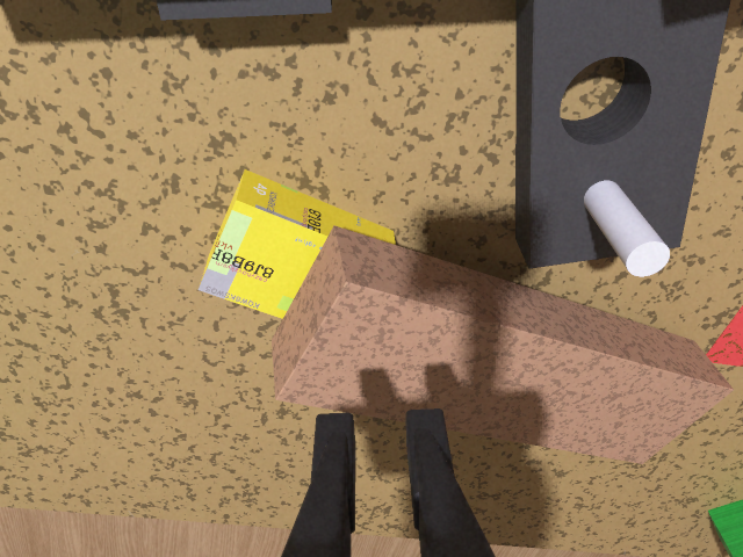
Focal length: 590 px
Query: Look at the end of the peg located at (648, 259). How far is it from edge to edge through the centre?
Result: 0.5 inches.
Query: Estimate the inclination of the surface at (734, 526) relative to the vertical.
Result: 0 degrees.
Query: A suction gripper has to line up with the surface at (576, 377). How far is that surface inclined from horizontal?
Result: 8 degrees.
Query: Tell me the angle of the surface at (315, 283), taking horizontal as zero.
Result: 82 degrees.
